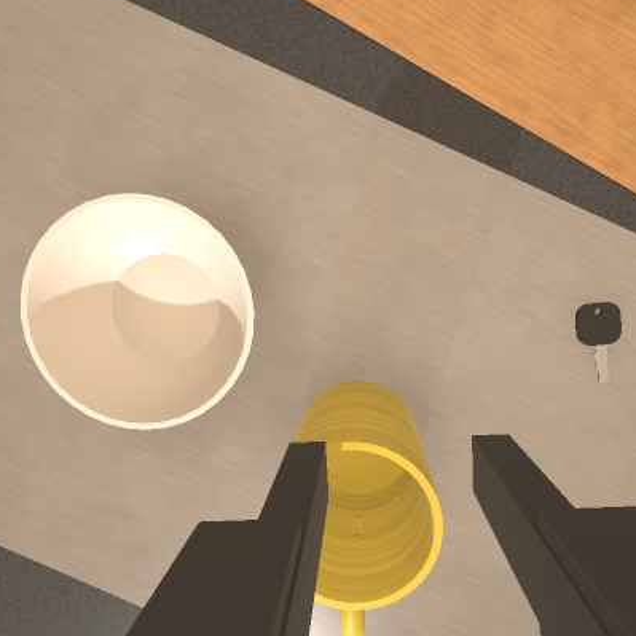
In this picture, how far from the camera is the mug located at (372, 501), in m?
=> 0.239
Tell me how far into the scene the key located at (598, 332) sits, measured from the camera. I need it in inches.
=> 8.9
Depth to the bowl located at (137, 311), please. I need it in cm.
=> 25.1
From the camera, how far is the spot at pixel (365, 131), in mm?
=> 230
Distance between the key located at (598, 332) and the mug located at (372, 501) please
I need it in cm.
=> 14.7
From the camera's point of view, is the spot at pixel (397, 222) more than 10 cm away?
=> Yes
